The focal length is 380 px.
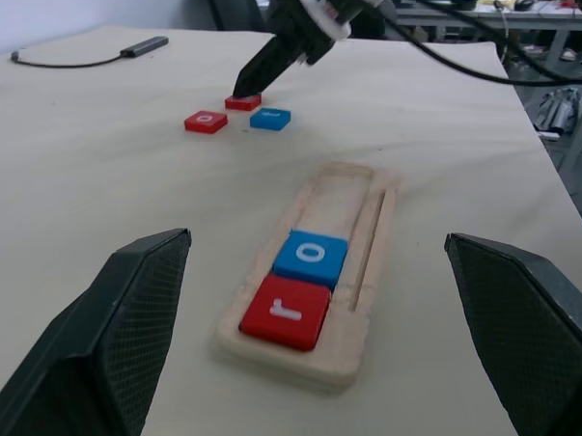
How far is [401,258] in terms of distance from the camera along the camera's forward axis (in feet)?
0.642

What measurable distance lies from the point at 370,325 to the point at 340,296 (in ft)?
0.057

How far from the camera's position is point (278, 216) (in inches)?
9.05

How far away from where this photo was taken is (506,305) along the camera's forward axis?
74 millimetres

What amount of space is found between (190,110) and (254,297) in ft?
0.951

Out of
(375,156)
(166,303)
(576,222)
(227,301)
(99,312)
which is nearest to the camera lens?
(99,312)

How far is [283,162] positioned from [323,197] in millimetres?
67

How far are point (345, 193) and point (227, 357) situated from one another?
13.0 cm

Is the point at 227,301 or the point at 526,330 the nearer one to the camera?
the point at 526,330

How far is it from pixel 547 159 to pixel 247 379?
28.6 centimetres

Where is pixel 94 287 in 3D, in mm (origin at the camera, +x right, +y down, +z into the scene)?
(-34, 12, 65)

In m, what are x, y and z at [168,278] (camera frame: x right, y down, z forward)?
(-0.027, 0.013, 0.084)

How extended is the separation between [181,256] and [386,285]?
4.48 inches

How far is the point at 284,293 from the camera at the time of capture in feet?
0.528

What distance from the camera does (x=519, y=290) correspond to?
0.070 metres

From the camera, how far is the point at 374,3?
0.968ft

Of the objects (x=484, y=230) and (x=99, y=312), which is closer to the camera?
(x=99, y=312)

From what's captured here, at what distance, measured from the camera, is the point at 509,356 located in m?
0.073

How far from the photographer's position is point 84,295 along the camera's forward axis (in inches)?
2.50

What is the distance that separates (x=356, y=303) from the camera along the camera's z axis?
16.2cm

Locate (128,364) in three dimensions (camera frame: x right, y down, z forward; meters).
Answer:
(-0.028, 0.025, 0.064)

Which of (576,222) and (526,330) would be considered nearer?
(526,330)

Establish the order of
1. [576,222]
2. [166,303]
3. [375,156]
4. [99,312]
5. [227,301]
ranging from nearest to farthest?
1. [99,312]
2. [166,303]
3. [227,301]
4. [576,222]
5. [375,156]
